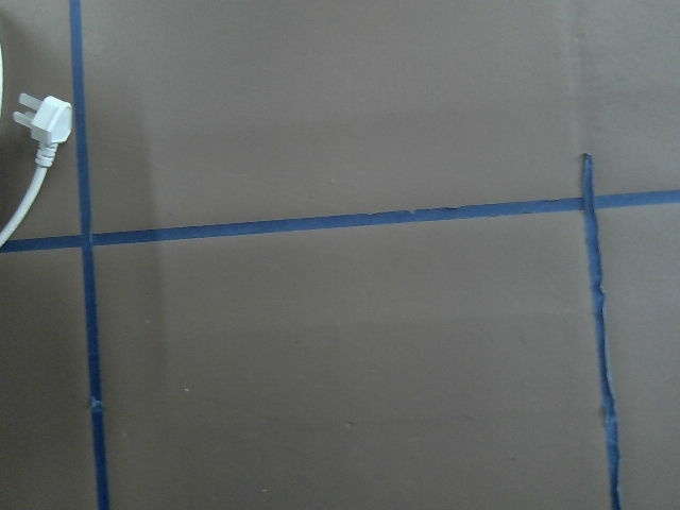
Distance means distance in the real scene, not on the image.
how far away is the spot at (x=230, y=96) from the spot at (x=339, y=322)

8.0 in

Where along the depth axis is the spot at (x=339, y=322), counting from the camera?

About 15.3 in.

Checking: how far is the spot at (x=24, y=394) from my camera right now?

That's 16.1 in.

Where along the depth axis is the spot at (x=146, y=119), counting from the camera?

About 16.1 in.

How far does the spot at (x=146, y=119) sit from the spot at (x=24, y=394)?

Looks like 9.8 in.

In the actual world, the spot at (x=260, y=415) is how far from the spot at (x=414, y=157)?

~9.4 in

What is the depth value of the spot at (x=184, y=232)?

Estimated at 15.9 in.

